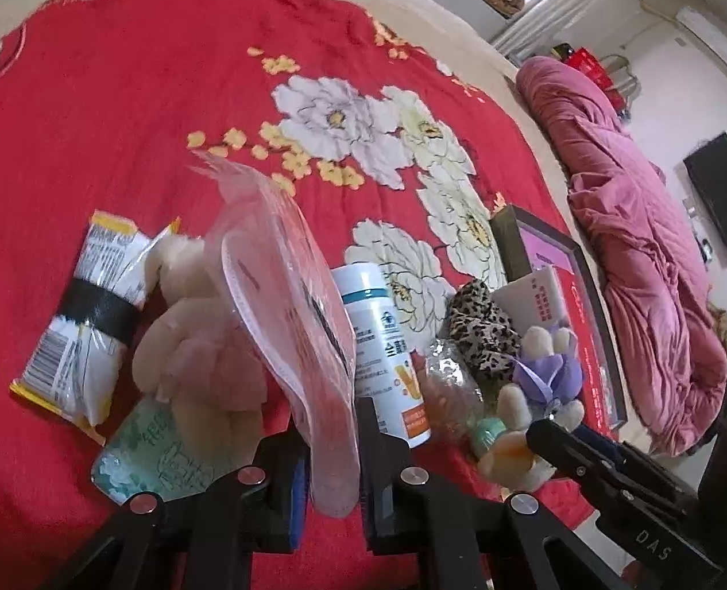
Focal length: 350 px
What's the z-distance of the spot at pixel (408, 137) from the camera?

Approximately 39.1 cm

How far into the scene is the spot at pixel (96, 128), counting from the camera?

Approximately 17.6 cm

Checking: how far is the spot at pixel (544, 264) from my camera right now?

Approximately 46.4 cm

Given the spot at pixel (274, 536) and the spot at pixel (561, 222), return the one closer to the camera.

The spot at pixel (274, 536)

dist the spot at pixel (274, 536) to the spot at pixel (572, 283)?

Approximately 31.7 cm

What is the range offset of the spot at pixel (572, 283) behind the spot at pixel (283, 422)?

Approximately 11.0 cm

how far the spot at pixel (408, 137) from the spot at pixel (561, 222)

Approximately 39.2 cm

